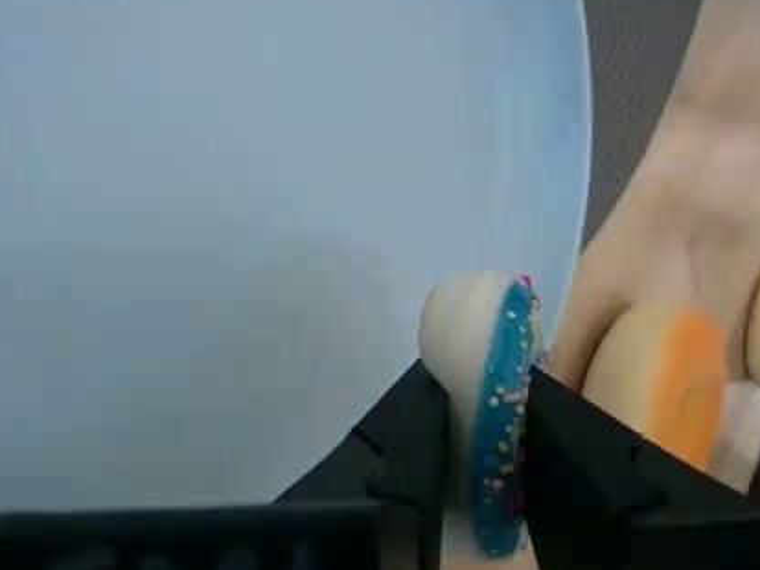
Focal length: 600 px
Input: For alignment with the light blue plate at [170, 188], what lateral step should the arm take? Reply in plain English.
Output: The left-right offset of the light blue plate at [170, 188] with respect to the end effector is 5.4 centimetres left.
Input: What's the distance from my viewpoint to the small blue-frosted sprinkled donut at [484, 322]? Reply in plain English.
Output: The z-distance from the camera to the small blue-frosted sprinkled donut at [484, 322] is 8.6 centimetres.
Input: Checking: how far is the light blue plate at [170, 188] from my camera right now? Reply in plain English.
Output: The light blue plate at [170, 188] appears at a camera distance of 10.1 centimetres.
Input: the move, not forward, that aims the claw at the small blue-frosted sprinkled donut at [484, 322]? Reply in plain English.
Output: For the TCP to aim directly at the small blue-frosted sprinkled donut at [484, 322], the required in-plane correction is 0.2 centimetres left and 2.1 centimetres up.
